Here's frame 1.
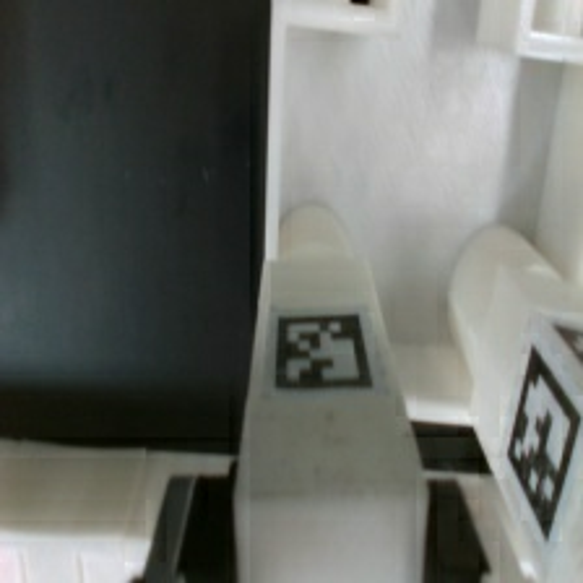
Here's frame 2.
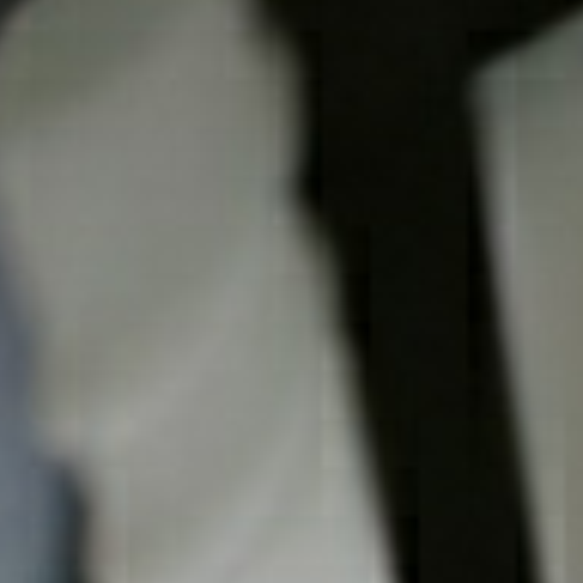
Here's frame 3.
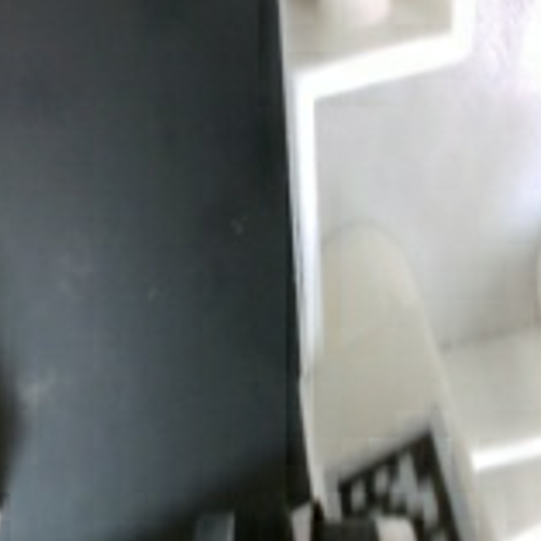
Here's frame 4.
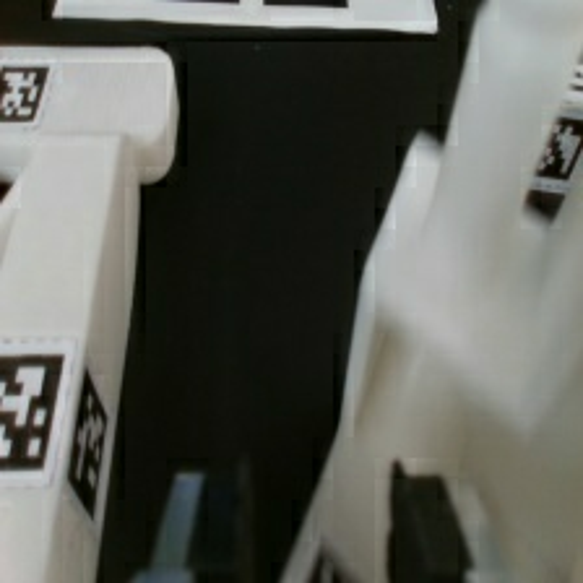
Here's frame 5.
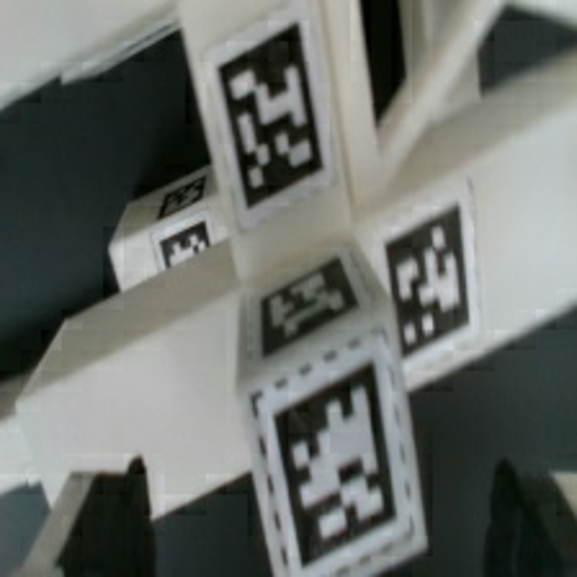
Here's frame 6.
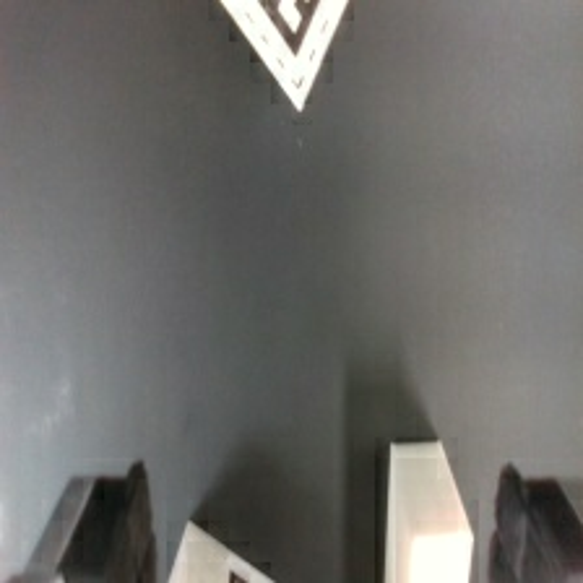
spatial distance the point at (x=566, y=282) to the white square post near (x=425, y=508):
71 millimeters
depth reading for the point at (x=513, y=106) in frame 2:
61 millimeters
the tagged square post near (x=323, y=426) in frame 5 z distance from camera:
77 millimeters
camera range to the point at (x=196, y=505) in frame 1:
79 millimeters
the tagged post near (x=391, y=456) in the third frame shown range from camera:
112 millimeters
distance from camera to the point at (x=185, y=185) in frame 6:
139 millimeters
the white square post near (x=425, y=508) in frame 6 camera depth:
146 millimeters
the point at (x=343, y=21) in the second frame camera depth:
62 millimeters
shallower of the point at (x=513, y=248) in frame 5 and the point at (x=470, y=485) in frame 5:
The point at (x=513, y=248) in frame 5
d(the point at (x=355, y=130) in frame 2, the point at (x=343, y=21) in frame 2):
4 millimeters
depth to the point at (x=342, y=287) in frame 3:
137 millimeters
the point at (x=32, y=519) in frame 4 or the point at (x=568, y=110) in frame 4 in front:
The point at (x=32, y=519) in frame 4
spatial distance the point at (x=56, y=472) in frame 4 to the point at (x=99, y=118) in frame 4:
87 millimeters
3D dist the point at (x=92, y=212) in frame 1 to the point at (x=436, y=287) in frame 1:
129 millimeters
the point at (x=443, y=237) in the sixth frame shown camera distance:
147 millimeters
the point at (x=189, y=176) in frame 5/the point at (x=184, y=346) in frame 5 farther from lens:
The point at (x=189, y=176) in frame 5
